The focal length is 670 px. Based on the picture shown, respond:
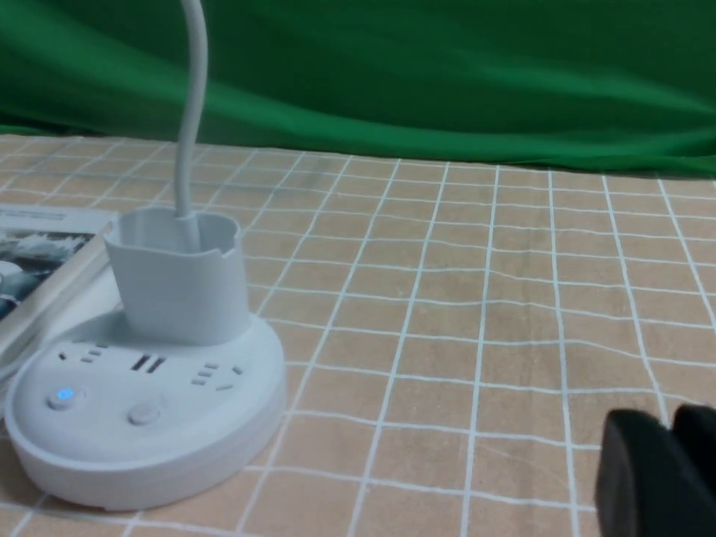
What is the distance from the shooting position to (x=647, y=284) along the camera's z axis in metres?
0.43

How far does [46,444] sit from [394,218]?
11.62 inches

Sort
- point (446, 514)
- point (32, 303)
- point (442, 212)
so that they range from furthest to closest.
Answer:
point (442, 212) > point (32, 303) > point (446, 514)

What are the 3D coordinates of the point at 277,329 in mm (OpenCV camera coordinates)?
(-46, 35, 392)

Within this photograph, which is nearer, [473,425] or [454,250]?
[473,425]

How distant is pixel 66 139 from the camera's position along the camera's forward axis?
0.68 meters

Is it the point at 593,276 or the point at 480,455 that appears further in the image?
the point at 593,276

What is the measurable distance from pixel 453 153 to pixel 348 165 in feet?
0.34

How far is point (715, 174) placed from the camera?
579 mm

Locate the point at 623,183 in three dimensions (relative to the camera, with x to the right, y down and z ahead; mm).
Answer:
(226, -73, 565)

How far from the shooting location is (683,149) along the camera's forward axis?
1.927ft

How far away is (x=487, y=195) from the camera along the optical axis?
0.55 metres

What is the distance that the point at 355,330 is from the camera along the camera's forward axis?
39.0cm

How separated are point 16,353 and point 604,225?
395 mm

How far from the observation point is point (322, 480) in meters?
0.30

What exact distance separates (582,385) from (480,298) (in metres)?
0.09

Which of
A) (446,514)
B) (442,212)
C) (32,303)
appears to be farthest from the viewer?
(442,212)

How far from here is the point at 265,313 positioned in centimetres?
40.4

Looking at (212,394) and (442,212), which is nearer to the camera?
(212,394)

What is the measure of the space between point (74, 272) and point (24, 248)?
0.04m

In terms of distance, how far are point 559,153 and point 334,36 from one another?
0.737 ft

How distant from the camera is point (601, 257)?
46.2cm

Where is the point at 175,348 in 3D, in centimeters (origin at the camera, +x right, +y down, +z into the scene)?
(-8.6, 3.8, 32.7)
